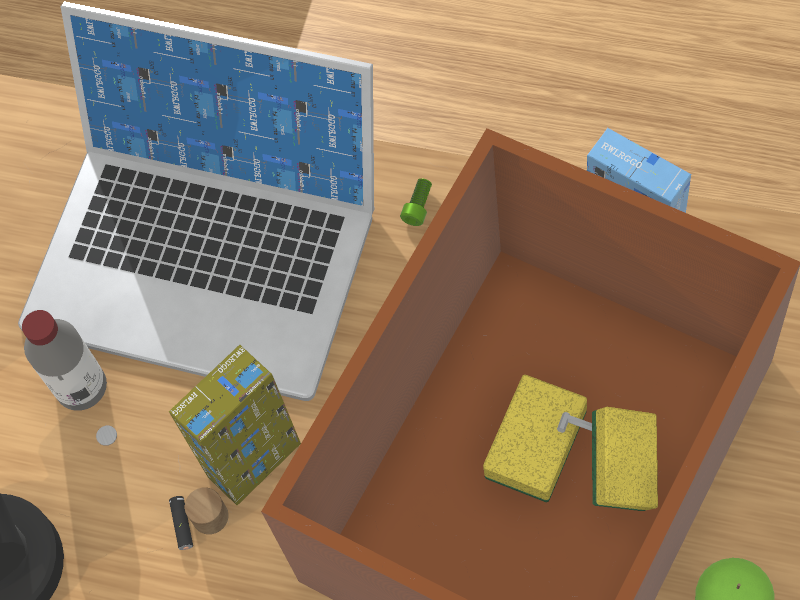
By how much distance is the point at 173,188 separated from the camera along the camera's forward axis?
1.768m

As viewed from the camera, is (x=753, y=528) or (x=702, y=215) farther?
(x=702, y=215)

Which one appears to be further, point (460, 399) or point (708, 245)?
point (460, 399)

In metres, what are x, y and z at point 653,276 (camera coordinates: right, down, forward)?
(0.235, -0.022, 1.588)

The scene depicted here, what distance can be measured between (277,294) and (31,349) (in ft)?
0.844

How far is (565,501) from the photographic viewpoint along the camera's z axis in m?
1.605

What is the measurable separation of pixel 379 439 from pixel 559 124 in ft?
3.547

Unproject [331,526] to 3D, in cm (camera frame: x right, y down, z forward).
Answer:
(-6.3, 20.8, 157.0)

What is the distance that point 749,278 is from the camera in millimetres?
1493

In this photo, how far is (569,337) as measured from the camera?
167.2 cm

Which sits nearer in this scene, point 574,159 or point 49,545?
point 49,545

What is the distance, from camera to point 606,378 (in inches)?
65.02

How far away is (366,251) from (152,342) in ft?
0.766

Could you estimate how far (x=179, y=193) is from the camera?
5.792ft

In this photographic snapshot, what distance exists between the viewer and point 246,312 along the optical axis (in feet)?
5.590

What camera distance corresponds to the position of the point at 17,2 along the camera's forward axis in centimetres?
274.6

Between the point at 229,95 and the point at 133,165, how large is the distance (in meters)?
0.168
